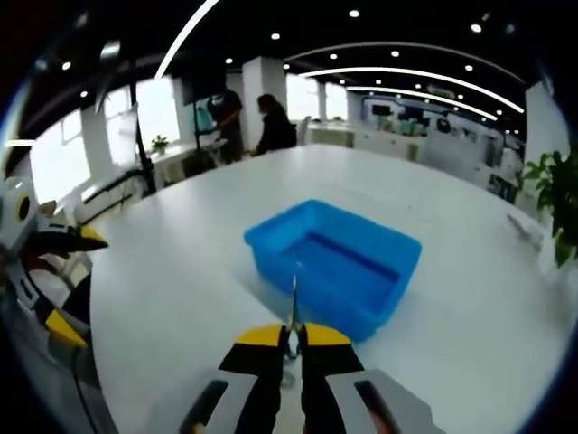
does the spot at (156,154) sit further than 4m away from the lens
Return a boolean.
false
What's the depth to the spot at (414,109)? In metres, please. No need to be exact.
3.4m
Which one is closer to the lens, the spot at (403,241) or the spot at (326,297), in this image?
the spot at (326,297)
What's the distance from my viewpoint to the spot at (377,139)? In metres, please. No need to be exact.
2.1m
Please report the distance between the lens and the spot at (183,233). In metres, please. No need to be exact.
0.3m
Give me the depth of the spot at (225,99). In metres, please. No need to be exact.
1.9m
Between the spot at (183,233) and the spot at (377,139), how far is it? In metres, please. No need to be exact.
2.5m
